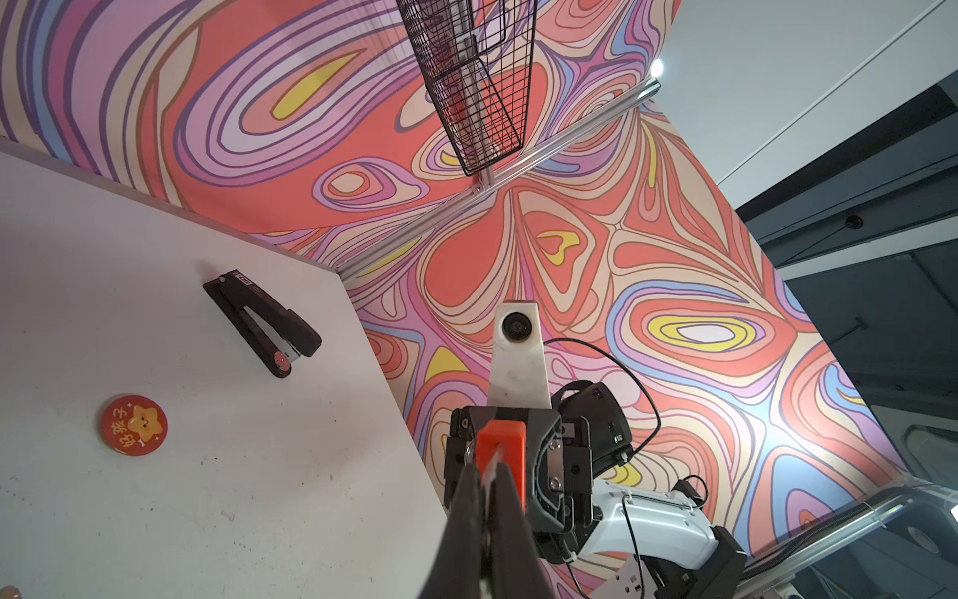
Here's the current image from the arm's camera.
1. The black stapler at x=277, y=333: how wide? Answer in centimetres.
6.3 centimetres
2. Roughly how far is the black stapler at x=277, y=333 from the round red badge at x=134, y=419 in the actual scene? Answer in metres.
0.213 metres
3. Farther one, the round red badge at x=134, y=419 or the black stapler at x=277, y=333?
the black stapler
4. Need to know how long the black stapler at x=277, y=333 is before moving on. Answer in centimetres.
14.6 centimetres
